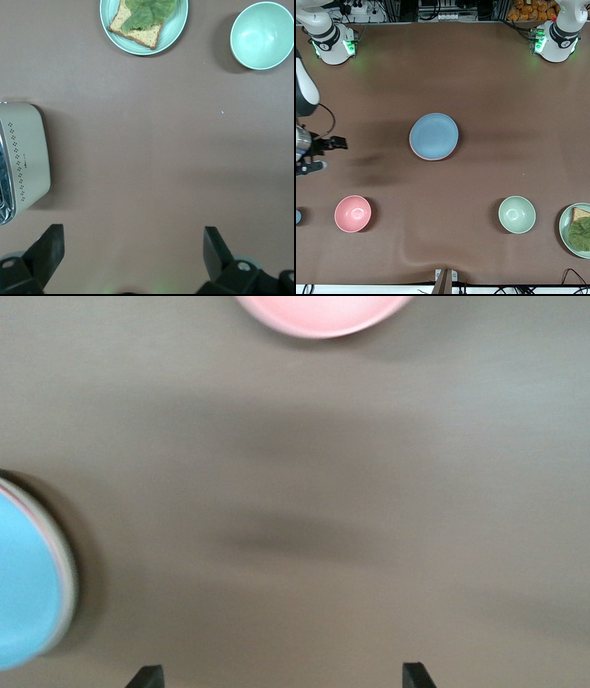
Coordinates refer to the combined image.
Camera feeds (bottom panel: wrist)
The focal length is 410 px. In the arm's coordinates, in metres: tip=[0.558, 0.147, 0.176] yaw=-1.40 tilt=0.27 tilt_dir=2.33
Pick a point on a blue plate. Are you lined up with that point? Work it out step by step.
Blue plate: at (7, 582)
Going straight down, the gripper lands at: (345, 538)
Offset right in the image ≈ -0.329 m
Offset up in the image ≈ -0.058 m
Image right, in the arm's axes = (cos(yaw), sin(yaw)) = (cos(-1.40), sin(-1.40)) = (0.170, -0.985)
Image up, in the arm's axes = (-sin(yaw), cos(yaw)) = (0.985, 0.170)
Move = offset right × image right + offset up × image up = -0.329 × (0.170, -0.985) + (-0.058) × (0.985, 0.170) = (-0.113, 0.314) m
Goal = tip + move = (0.558, 0.147) + (-0.113, 0.314) = (0.445, 0.461) m
Length of the move = √((-0.113)² + 0.314²) = 0.334 m
Lined up (within 0.02 m)? 0.334 ≥ 0.02, so no
